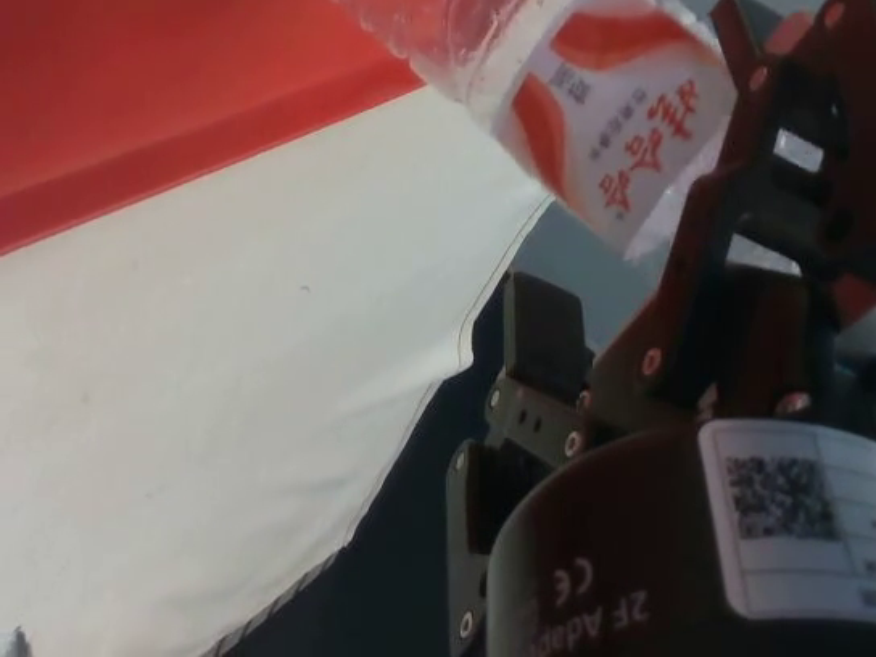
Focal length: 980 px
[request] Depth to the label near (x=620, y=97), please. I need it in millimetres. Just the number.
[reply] 230
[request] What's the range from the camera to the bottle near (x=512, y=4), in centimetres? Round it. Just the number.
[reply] 24
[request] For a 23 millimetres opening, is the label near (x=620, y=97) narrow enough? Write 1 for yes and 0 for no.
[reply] 0
